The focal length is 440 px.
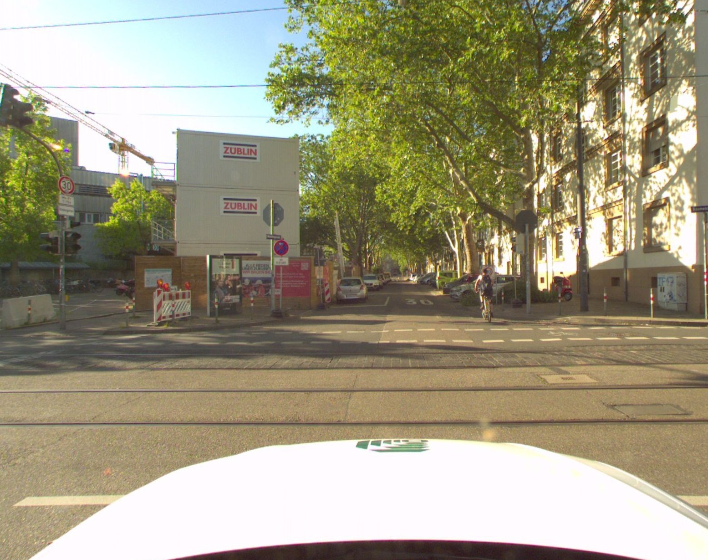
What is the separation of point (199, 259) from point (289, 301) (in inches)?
182

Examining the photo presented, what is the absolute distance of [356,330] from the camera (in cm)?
1294

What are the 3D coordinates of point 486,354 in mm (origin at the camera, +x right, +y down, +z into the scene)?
(2700, 1475, 8741)

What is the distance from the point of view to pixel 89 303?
1050 inches

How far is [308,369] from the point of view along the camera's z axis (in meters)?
7.88

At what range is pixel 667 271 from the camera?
16.1 m

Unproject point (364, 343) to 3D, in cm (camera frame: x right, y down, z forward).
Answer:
(28, 150, 1061)

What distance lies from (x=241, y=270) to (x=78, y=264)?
4149 cm

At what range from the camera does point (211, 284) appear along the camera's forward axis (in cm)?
1741

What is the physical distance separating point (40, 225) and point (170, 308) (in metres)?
29.0

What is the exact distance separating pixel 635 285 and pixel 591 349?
40.0ft

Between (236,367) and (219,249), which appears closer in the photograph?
(236,367)

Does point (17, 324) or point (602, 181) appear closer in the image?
point (17, 324)

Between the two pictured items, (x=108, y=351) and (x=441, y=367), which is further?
(x=108, y=351)

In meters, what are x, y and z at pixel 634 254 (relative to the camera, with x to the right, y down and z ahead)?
(12.33, -1.09, 18.46)

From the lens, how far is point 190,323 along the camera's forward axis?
1543 cm

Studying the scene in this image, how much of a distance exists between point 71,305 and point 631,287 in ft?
93.4

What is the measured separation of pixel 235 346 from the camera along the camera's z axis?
421 inches

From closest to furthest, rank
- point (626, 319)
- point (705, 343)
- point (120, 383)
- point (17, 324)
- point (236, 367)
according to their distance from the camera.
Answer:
point (120, 383), point (236, 367), point (705, 343), point (626, 319), point (17, 324)

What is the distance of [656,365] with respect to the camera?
7027 mm

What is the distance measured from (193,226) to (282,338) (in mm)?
13054

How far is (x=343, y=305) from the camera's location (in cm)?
2409

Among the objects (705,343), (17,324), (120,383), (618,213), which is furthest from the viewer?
(618,213)
